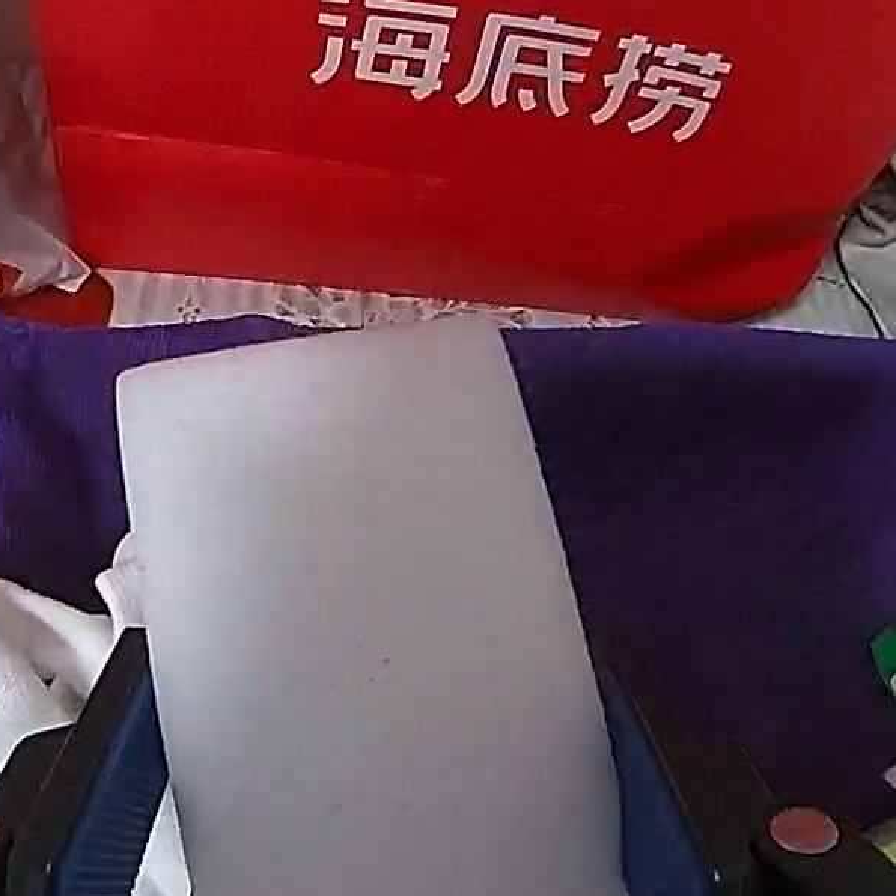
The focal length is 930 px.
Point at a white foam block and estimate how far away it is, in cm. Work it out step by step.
Location: (377, 699)
Edges: (159, 706), (580, 625)
Size in pixels = √((580 - 159)² + (706 - 625)²) = 429 px
Real size ≈ 5.0 cm
Depth = focal length × real size / size in pixels = 930 × 5.0 / 429 = 10.8 cm
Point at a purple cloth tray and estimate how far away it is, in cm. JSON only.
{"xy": [762, 496], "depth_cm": 25.2}
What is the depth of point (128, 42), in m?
0.20
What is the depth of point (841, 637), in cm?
23.2
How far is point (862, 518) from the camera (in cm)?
25.4
